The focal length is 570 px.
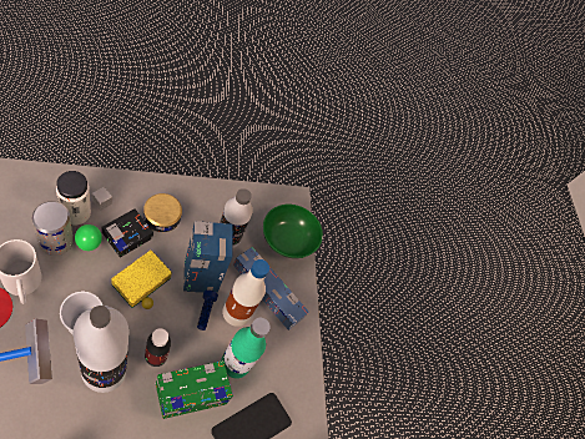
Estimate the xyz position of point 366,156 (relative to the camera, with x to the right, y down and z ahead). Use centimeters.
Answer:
(28.7, -25.3, 239.1)

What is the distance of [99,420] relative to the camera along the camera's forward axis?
3.308 feet

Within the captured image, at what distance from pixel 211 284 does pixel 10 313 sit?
0.408 meters

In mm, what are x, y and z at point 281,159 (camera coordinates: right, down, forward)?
(-49, -237, 2274)

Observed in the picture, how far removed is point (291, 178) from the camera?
223.8cm

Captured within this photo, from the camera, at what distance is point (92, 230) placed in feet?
3.717

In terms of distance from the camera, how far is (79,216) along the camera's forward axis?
1154 millimetres

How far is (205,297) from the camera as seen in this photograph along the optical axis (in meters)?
1.170

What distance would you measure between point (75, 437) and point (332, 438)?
99.5 cm

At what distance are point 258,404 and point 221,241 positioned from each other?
0.328 m

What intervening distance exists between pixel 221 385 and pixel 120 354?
23.1 cm

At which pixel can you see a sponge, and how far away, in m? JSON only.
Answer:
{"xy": [141, 278], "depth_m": 1.136}

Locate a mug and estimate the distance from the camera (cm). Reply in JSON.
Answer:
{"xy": [15, 263], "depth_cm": 110.1}

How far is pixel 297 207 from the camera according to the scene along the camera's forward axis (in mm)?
1314

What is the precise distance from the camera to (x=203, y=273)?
1107mm

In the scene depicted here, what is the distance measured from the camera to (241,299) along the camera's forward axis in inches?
41.85

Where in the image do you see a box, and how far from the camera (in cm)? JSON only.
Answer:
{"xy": [207, 256], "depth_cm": 104.0}
